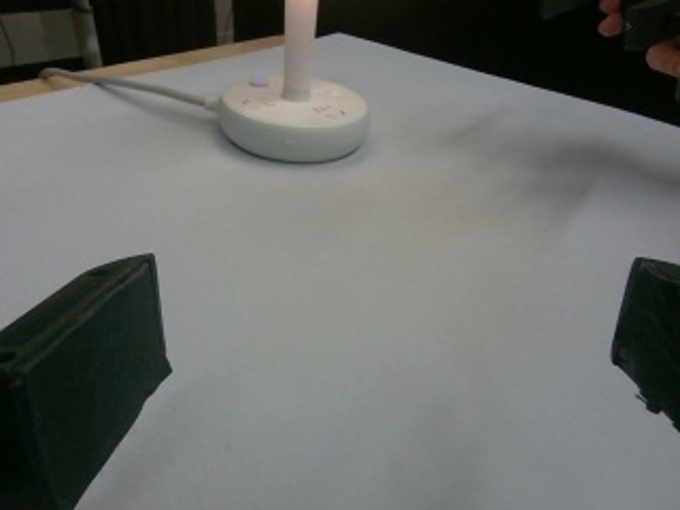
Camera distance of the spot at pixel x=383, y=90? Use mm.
496 mm
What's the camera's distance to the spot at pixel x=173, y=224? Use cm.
26.5 cm
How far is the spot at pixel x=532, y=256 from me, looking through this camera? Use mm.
275 mm
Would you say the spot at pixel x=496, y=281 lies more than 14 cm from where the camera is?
yep
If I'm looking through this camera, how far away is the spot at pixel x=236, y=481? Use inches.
6.0 in
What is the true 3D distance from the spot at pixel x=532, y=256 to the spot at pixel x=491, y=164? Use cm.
12.3 cm
